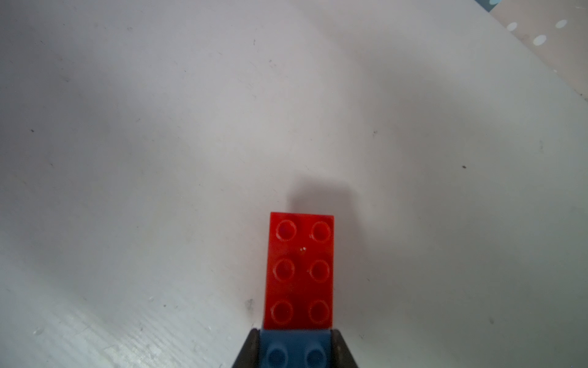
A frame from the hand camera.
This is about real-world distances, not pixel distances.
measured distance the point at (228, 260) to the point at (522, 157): 9 inches
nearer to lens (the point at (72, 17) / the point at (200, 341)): the point at (200, 341)
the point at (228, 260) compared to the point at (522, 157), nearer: the point at (228, 260)
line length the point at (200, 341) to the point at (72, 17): 8 inches
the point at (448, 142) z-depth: 6 inches
